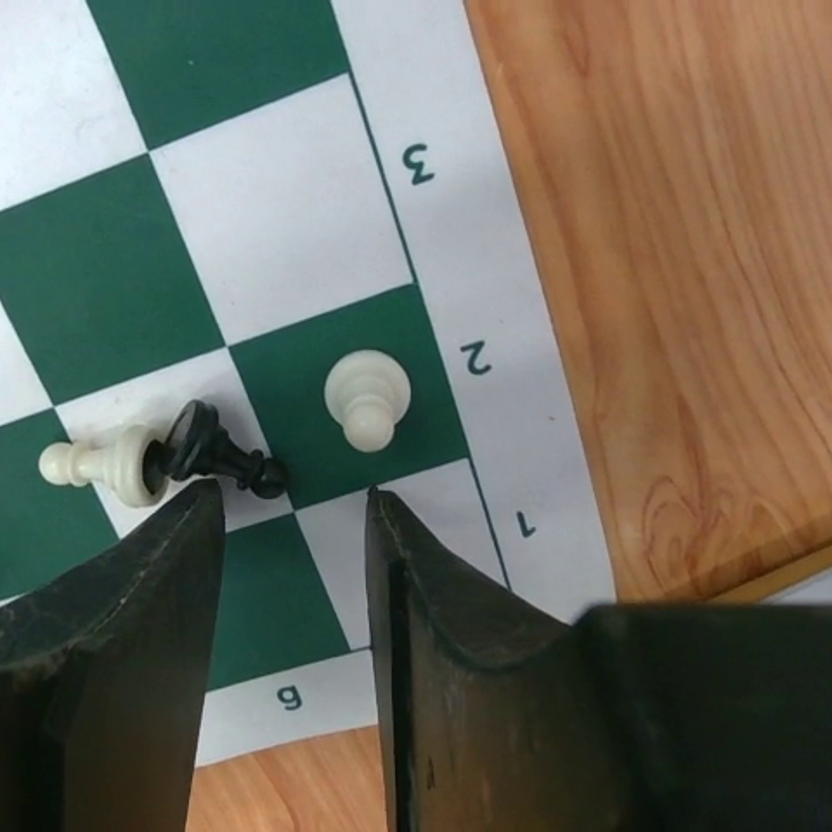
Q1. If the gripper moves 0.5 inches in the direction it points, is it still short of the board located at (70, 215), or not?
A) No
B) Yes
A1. B

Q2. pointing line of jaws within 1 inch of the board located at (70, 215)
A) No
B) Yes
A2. A

